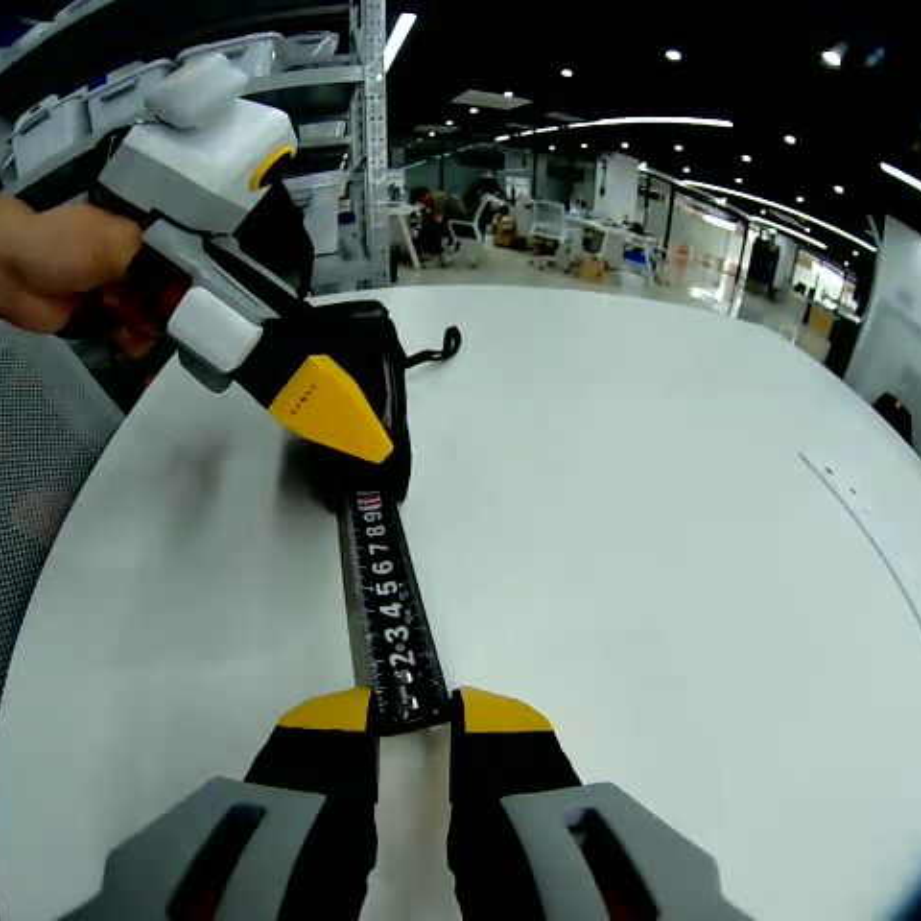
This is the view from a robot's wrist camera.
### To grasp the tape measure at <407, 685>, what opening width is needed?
2.4 cm

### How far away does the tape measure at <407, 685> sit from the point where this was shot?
11.1 cm

